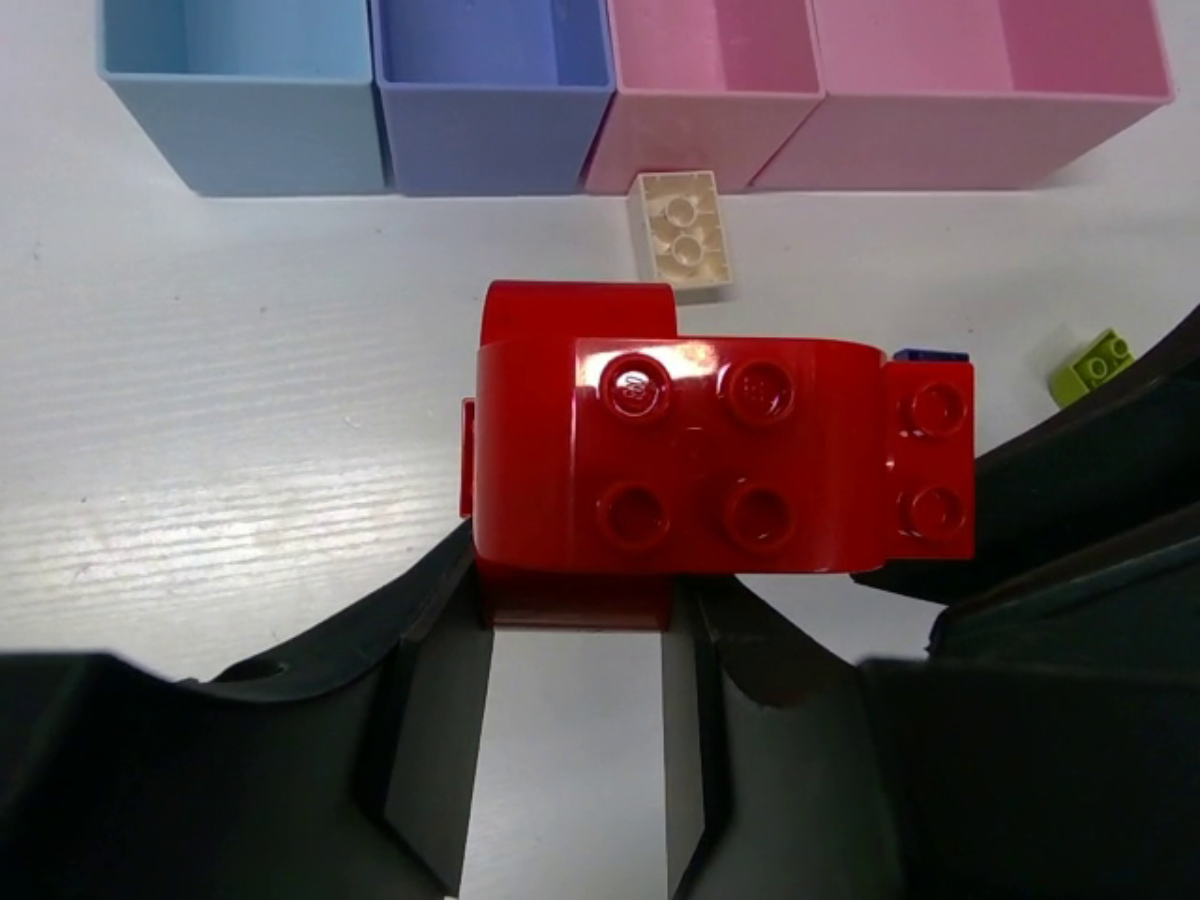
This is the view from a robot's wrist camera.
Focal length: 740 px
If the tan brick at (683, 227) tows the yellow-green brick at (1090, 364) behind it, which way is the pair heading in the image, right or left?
left
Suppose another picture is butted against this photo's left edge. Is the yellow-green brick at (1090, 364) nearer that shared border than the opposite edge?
no
